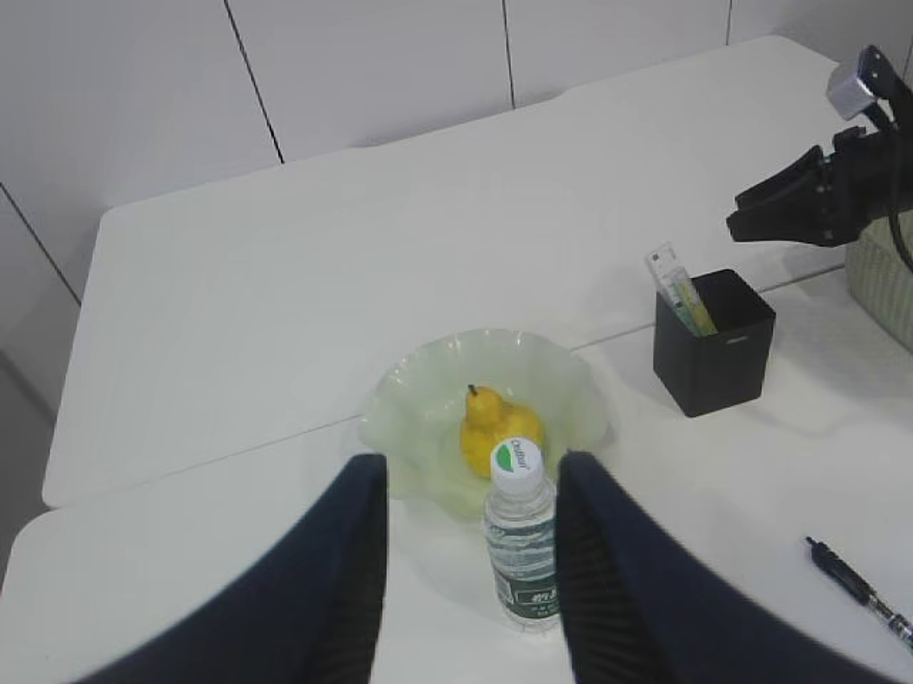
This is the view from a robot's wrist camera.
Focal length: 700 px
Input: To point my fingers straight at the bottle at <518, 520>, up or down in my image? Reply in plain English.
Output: Needs to go down.
